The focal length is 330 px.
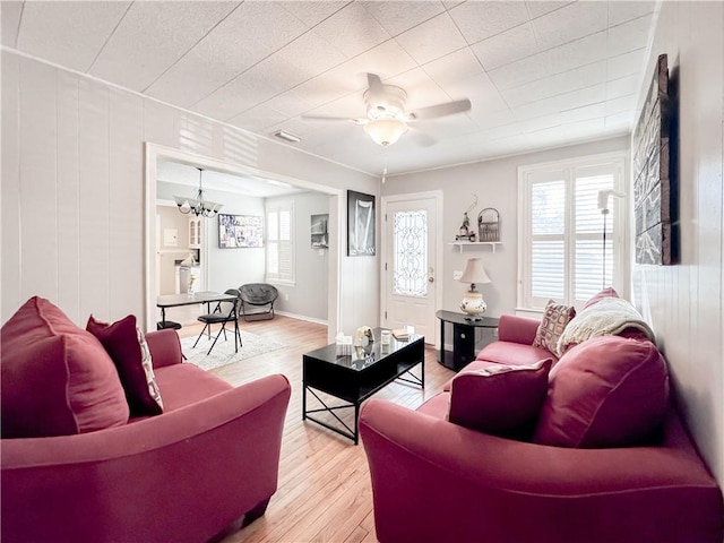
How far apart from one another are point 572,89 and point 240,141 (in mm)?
2882

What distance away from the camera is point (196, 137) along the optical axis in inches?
115

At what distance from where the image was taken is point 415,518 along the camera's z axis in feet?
4.03

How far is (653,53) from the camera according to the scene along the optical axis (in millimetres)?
1827

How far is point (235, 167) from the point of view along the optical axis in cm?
321

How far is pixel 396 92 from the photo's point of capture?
2.40 meters

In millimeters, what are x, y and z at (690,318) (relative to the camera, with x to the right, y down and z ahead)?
(1133, 162, 1133)

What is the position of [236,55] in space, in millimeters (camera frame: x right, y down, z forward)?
(-780, -1344, 2049)

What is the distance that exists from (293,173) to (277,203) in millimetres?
3260

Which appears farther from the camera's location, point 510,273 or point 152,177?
point 510,273

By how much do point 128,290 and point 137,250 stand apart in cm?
32

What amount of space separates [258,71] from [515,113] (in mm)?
2116

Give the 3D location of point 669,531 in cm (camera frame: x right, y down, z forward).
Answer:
(81, 68, 87)

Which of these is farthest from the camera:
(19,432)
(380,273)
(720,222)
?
(380,273)

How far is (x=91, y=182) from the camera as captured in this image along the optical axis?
2.35 metres

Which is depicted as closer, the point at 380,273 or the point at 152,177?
the point at 152,177

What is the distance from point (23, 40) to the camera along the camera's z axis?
191cm

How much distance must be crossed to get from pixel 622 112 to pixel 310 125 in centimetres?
273

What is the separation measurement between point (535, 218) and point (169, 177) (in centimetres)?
543

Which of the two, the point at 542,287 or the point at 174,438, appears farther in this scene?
the point at 542,287

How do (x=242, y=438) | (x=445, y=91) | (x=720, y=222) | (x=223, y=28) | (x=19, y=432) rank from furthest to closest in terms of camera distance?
1. (x=445, y=91)
2. (x=223, y=28)
3. (x=242, y=438)
4. (x=19, y=432)
5. (x=720, y=222)

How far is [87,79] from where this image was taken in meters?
2.30

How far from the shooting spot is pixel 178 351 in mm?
2426
